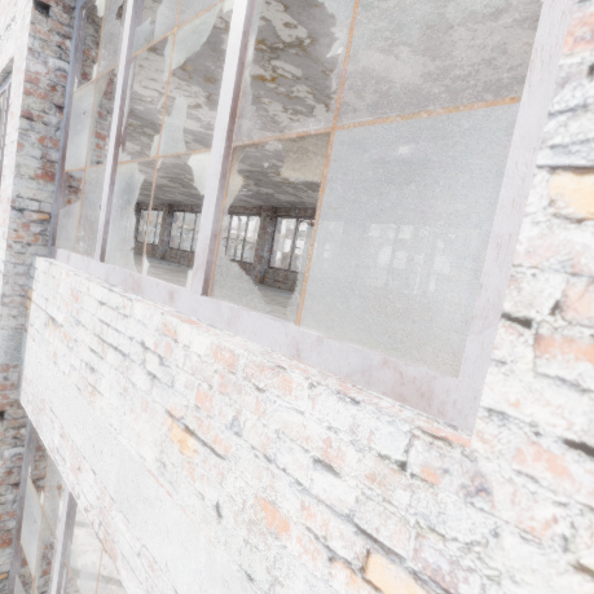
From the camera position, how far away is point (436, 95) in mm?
4901

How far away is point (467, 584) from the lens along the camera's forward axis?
2.69 feet

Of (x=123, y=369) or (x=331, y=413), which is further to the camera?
(x=123, y=369)

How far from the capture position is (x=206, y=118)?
7073 millimetres

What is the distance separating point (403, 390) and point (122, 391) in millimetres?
1507

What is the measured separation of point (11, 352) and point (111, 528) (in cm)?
237

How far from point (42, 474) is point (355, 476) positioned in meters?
4.17

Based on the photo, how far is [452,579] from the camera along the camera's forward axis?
84cm

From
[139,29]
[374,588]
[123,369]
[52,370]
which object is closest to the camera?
[374,588]

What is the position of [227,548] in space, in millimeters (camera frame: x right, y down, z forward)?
(-235, 839, 1352)

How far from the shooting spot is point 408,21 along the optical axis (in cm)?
363

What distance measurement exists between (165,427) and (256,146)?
754 centimetres

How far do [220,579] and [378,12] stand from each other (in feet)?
13.5

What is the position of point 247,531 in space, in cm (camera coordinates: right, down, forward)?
(-16, 74, 129)

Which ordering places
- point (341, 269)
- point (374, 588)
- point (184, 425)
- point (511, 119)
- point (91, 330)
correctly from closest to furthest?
point (374, 588) → point (184, 425) → point (91, 330) → point (511, 119) → point (341, 269)

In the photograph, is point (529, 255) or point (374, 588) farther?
point (374, 588)

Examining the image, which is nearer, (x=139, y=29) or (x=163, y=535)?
(x=163, y=535)

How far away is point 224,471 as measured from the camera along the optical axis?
1.39m

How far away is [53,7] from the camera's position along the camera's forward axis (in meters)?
3.39

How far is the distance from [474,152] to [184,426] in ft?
21.5

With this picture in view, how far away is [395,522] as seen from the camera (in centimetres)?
94

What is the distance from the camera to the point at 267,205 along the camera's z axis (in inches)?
661

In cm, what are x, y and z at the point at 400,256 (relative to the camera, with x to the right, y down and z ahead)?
(854, -328, 3512)
